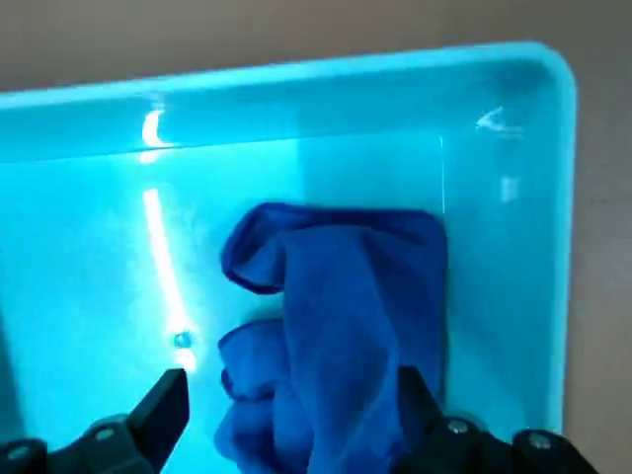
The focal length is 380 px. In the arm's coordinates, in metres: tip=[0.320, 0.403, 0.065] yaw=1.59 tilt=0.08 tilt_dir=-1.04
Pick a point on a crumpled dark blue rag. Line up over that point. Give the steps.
Crumpled dark blue rag: pixel (340, 327)
Spot straight below the gripper: (300, 355)
Offset right in the image ≈ 0.017 m
Offset up in the image ≈ 0.013 m
Image right, in the arm's axes = (cos(yaw), sin(yaw)) = (cos(1.59), sin(1.59)) = (-0.019, 1.000)
Image up, in the arm's axes = (-sin(yaw), cos(yaw)) = (-1.000, -0.019)
Move = offset right × image right + offset up × image up = 0.017 × (-0.019, 1.000) + 0.013 × (-1.000, -0.019) = (-0.013, 0.017) m
Goal = tip + move = (0.320, 0.403) + (-0.013, 0.017) = (0.307, 0.420) m
Length of the move = √((-0.013)² + 0.017²) = 0.021 m
Lined up before the move (within 0.02 m)? 0.021 ≥ 0.02, so no
